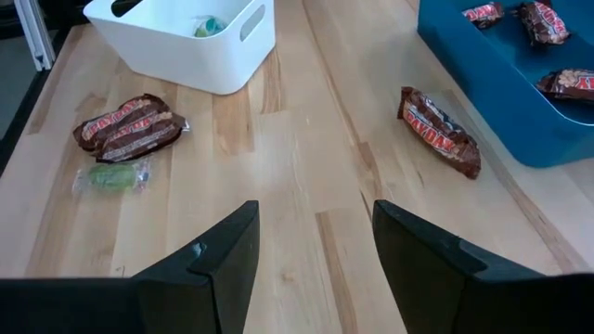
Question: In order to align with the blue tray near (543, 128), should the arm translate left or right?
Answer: right

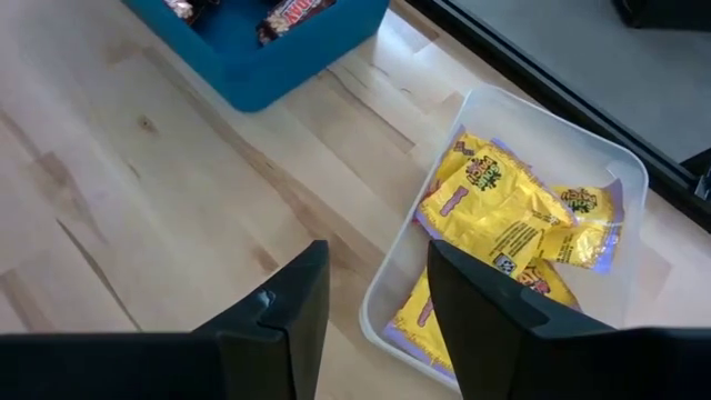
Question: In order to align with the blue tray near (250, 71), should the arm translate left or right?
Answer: left

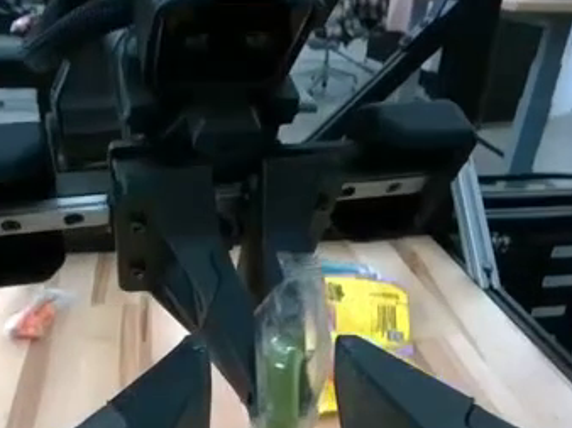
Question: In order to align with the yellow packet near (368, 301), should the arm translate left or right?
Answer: right

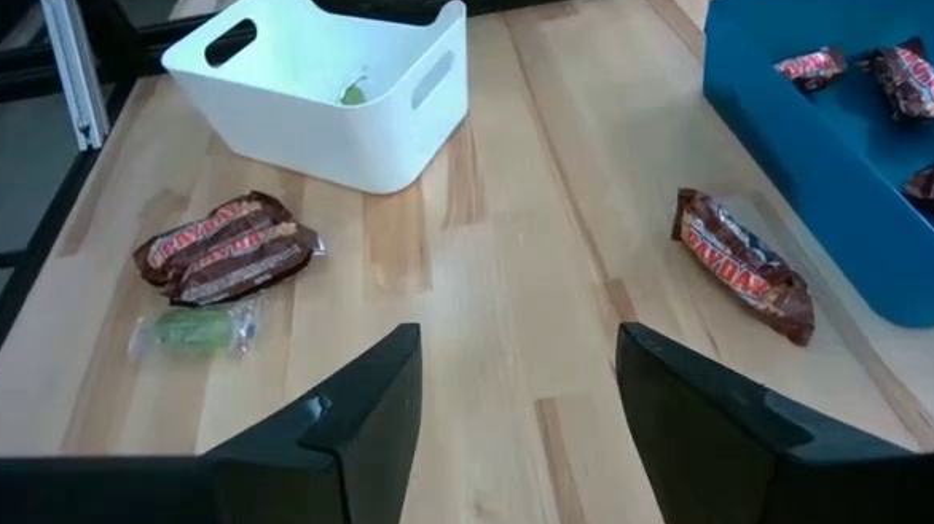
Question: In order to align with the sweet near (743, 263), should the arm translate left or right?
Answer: right

